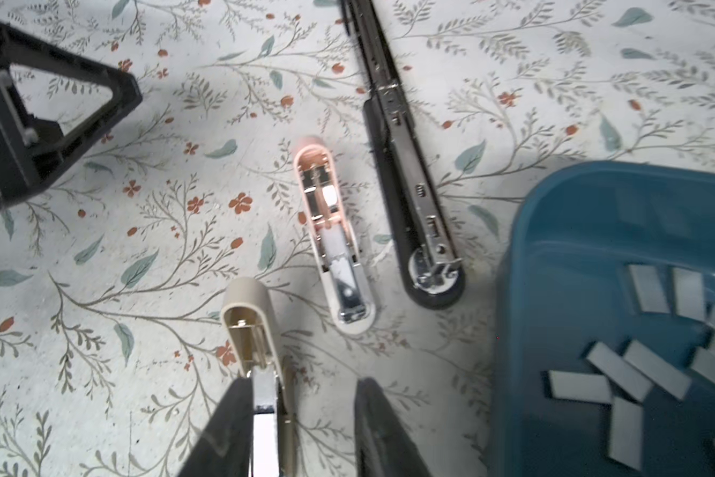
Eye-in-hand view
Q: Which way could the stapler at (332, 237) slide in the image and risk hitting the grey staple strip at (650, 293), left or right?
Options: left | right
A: right
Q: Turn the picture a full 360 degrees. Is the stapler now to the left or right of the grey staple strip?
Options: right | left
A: left
